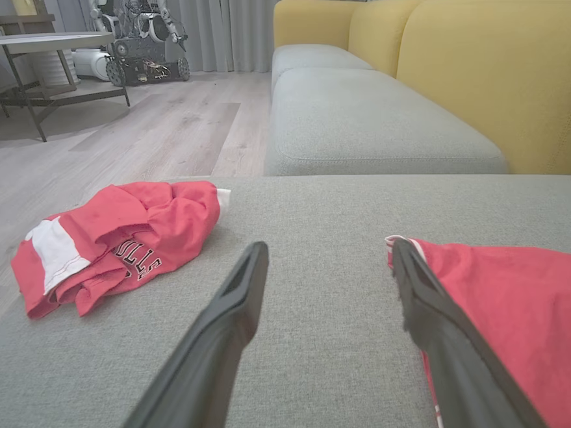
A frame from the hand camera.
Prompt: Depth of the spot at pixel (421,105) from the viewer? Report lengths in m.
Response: 0.908

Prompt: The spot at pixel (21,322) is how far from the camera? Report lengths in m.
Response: 0.304

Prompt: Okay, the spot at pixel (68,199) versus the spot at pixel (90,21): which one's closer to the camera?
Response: spot at pixel (68,199)

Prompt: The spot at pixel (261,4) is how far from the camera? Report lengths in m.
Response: 3.325

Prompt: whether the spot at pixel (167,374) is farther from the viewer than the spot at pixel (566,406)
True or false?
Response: false

